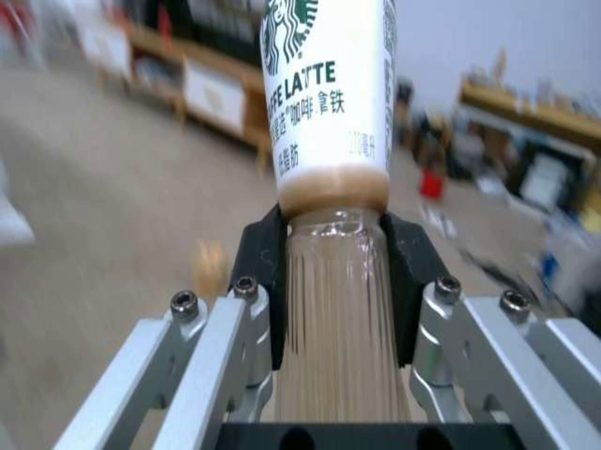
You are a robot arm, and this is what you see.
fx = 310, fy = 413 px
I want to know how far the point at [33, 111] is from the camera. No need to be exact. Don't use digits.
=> One hundred seventy-five centimetres
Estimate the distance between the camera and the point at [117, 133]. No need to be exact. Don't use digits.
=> One hundred eighty-one centimetres
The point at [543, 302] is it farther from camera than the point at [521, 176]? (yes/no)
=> No
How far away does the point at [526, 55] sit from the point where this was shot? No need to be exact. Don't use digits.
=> Three hundred fifty-six centimetres
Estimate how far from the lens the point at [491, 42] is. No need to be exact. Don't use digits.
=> Three hundred sixty-six centimetres
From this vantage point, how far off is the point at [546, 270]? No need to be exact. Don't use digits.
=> One hundred fifty-four centimetres
